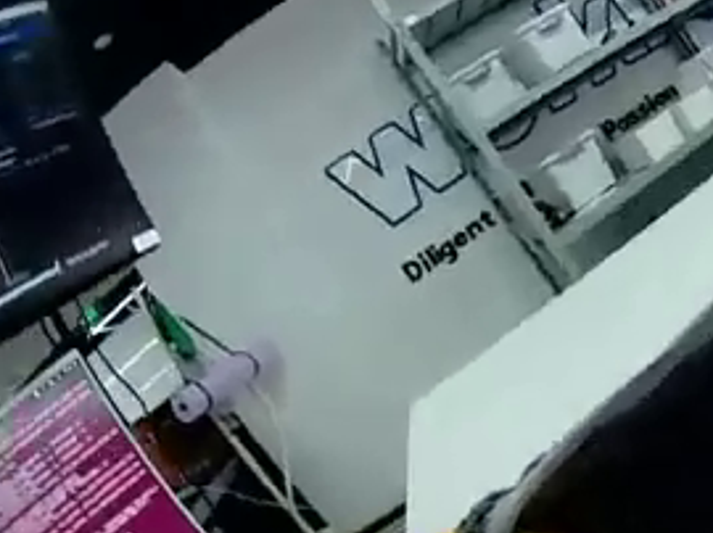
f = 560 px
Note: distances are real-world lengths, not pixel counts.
* **the point at [365, 317] distance from the point at [69, 14]:** 220 cm.
* **the point at [278, 59] distance from the point at [43, 410]:** 251 cm.
* **the point at [220, 333] distance from the point at [349, 154]:** 105 cm.
